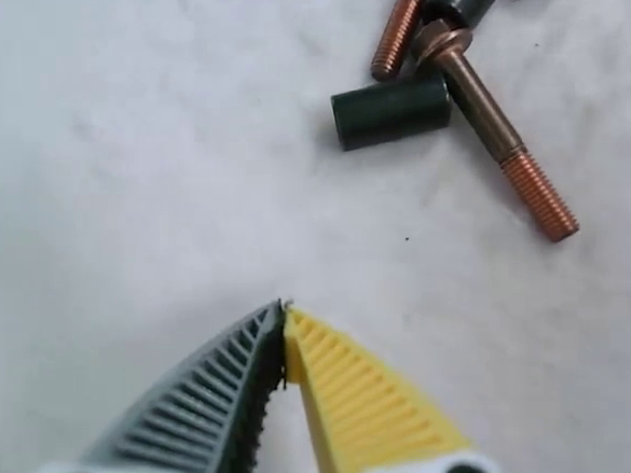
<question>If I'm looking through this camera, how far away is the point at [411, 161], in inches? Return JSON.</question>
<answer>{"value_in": 6.1}</answer>
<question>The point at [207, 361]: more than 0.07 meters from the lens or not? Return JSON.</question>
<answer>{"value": true}</answer>
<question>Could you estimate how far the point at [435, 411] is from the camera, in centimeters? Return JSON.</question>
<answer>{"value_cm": 9.2}</answer>
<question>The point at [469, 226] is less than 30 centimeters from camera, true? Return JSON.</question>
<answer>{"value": true}</answer>
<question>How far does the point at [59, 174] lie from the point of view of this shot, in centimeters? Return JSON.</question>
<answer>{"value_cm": 17.0}</answer>
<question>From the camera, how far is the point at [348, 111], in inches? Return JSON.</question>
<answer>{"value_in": 5.7}</answer>
